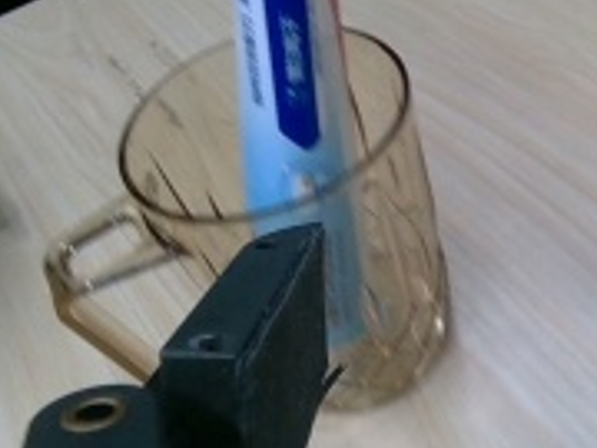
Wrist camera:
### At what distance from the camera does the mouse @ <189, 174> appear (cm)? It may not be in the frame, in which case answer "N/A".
N/A

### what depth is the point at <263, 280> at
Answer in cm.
About 8.7 cm

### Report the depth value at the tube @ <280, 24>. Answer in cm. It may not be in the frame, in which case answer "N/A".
About 17.1 cm

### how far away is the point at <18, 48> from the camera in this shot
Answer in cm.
About 47.7 cm

